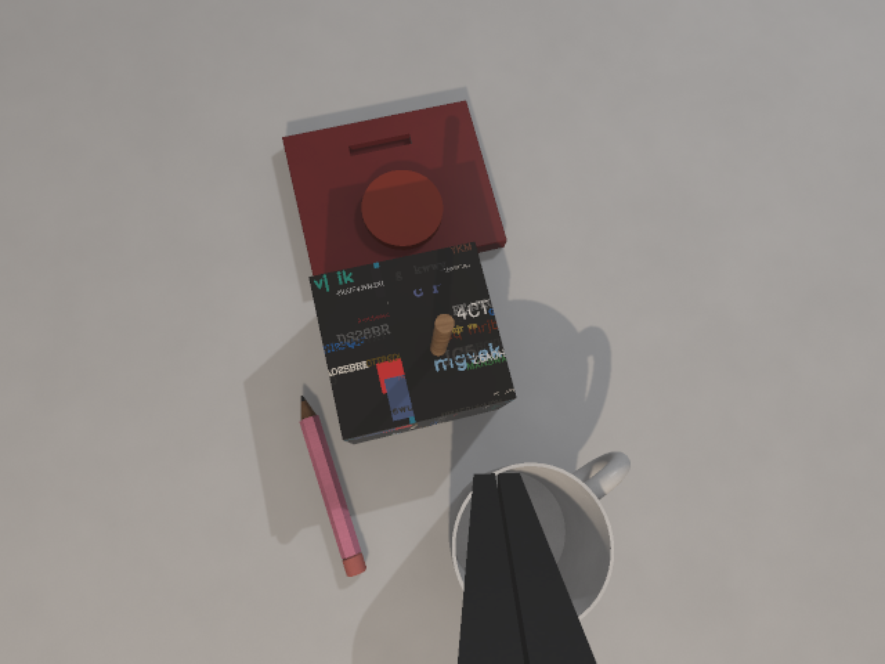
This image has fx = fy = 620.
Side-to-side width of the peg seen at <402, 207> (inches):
2 in
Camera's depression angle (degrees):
77°
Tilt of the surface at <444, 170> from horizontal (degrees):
0°
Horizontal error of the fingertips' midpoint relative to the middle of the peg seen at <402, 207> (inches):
6 in
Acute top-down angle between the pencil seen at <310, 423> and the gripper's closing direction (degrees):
71°
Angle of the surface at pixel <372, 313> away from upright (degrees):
90°
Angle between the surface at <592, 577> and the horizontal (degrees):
88°
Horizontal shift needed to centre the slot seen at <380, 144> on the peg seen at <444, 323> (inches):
5 in
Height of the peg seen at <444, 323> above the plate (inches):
2 in
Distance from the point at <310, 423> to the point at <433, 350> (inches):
4 in
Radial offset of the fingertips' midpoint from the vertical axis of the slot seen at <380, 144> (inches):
8 in
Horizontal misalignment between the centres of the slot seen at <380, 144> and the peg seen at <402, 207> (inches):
2 in
